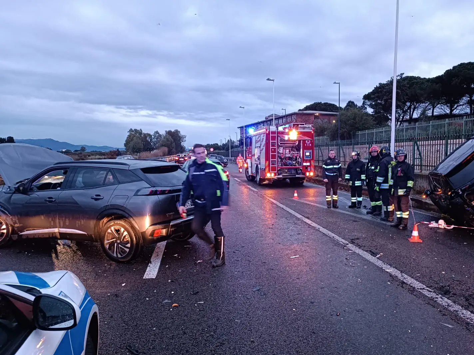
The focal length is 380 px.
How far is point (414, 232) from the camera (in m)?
7.15
